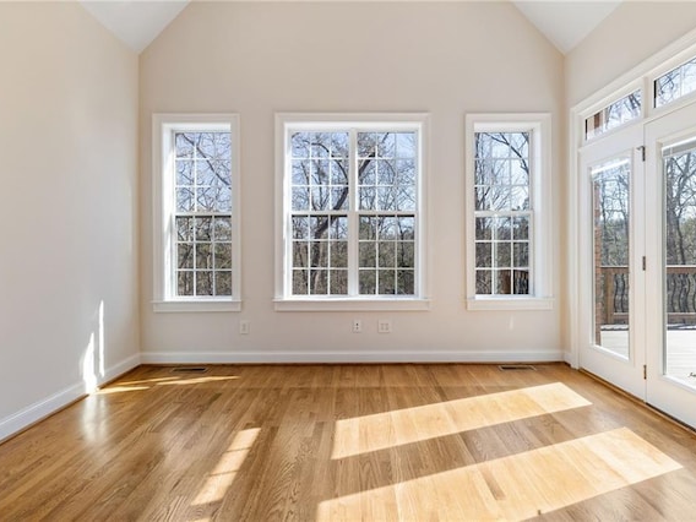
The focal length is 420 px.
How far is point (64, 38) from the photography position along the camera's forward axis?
3252 mm

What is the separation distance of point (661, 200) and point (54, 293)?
440 centimetres

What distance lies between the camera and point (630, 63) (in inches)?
125

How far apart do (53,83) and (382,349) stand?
355 cm

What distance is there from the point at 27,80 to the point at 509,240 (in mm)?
4257

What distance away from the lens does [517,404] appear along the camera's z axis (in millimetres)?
3055

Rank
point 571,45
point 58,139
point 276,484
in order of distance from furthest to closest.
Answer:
point 571,45, point 58,139, point 276,484

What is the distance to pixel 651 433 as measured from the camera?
2536 mm

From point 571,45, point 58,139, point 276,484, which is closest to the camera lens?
point 276,484

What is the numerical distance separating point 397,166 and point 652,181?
227cm

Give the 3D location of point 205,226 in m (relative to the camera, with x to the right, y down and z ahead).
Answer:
(-1.50, -0.37, 4.42)

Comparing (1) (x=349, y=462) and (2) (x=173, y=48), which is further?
(2) (x=173, y=48)

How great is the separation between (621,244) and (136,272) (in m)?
4.47

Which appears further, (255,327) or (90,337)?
(255,327)

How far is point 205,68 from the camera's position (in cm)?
425

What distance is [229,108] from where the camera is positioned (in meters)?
4.26

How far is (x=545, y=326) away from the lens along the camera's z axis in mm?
4216

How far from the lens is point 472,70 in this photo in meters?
4.19

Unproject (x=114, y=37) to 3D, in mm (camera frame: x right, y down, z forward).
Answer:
(-2157, -2070, 3910)

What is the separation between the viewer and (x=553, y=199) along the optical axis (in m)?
4.19

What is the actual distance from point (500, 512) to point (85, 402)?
306 cm

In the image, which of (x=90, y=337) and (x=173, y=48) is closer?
(x=90, y=337)

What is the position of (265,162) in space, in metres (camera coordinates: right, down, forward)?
(-0.84, -1.01, 4.27)
